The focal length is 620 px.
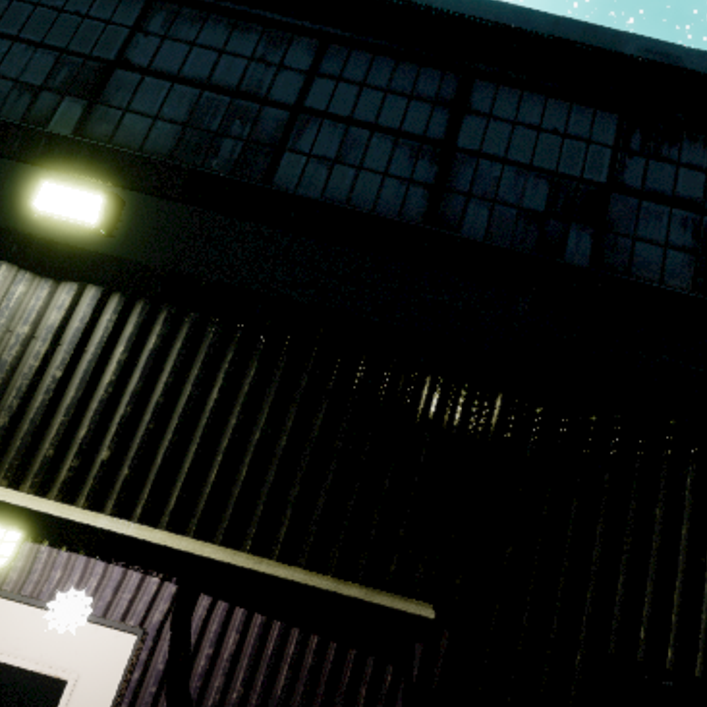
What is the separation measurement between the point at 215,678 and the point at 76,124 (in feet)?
14.7

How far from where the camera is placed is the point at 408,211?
14.4 ft

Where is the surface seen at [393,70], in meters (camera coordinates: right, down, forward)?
(0.32, -2.25, 4.69)

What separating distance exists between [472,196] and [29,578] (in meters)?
4.87

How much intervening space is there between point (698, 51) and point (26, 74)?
16.8 ft

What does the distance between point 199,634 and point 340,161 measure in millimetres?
4046

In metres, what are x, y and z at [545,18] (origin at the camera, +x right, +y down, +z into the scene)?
(1.47, -2.59, 4.34)

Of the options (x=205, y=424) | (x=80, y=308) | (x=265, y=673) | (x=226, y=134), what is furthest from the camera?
(x=265, y=673)

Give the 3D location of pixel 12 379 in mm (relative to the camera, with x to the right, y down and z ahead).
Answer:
(-2026, 117, 4224)

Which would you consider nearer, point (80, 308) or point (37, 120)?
point (80, 308)

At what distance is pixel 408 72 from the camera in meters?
4.67

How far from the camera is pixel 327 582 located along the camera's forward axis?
3479 mm

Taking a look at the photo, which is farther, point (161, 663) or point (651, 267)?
point (161, 663)

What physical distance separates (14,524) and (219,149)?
2.69 metres

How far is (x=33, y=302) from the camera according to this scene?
4.34 metres

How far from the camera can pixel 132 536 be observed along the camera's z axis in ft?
11.2

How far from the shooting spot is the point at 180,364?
413cm

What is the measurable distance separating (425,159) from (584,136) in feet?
4.08

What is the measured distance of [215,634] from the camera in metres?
5.66

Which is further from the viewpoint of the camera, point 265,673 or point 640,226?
point 265,673

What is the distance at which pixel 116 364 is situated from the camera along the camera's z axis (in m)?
4.18

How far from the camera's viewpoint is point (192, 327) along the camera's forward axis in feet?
13.7

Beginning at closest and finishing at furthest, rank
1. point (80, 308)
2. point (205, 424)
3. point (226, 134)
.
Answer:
point (205, 424) → point (80, 308) → point (226, 134)
